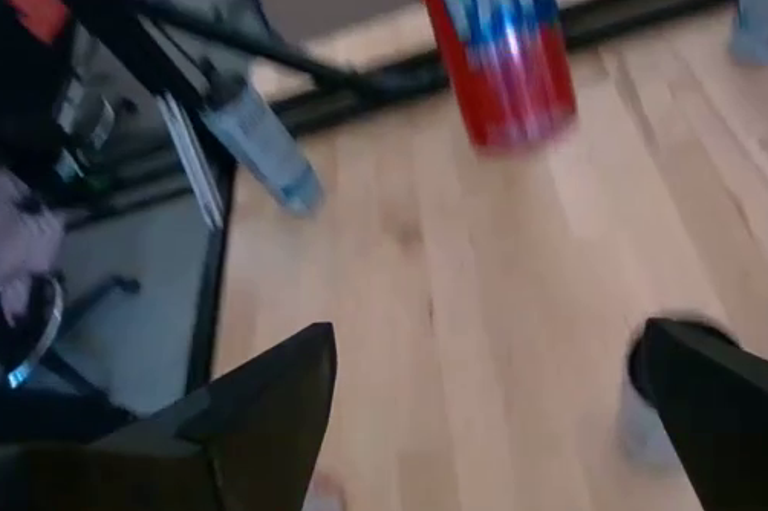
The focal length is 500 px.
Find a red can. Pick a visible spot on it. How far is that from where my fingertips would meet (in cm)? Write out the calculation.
Where the fingertips would meet: at (488, 349), depth ≈ 10.9 cm
Red can: at (496, 28), depth ≈ 24.0 cm
Forward = object depth − fingertip depth = 24.0 − 10.9 = 13.1 cm
Right of the fingertips ≈ 1.7 cm
Down from the fingertips ≈ -13.3 cm
Distance = √(forward² + right² + down²) = √(13.1² + 1.7² + (-13.3)²) = 18.7 cm
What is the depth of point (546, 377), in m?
0.404
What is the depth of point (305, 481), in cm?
8.9
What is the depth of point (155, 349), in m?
1.569
